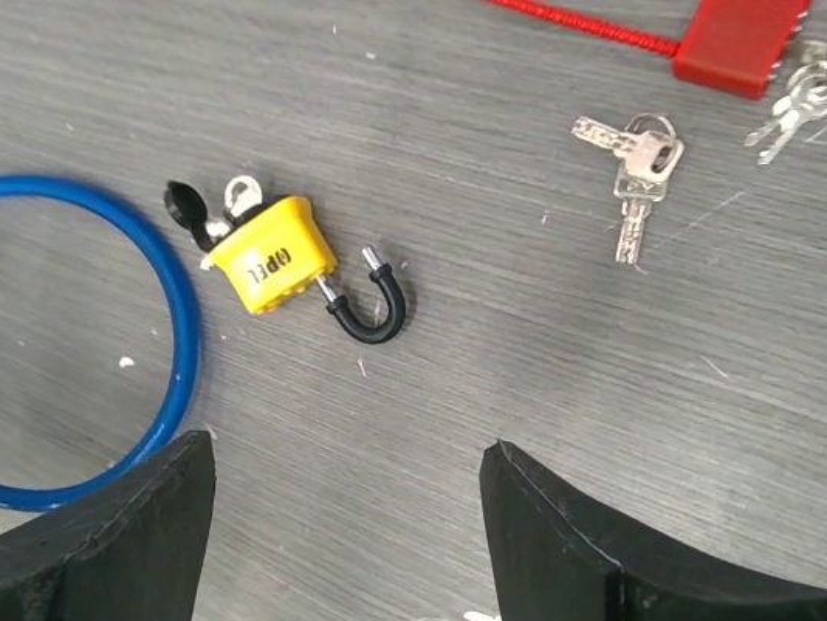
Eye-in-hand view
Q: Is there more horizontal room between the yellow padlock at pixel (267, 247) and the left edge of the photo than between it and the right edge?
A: No
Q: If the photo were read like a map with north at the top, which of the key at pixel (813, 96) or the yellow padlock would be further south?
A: The yellow padlock
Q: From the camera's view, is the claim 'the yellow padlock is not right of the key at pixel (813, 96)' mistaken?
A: No
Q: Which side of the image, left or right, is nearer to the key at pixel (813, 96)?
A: Right
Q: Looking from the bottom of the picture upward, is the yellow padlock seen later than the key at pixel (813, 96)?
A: No
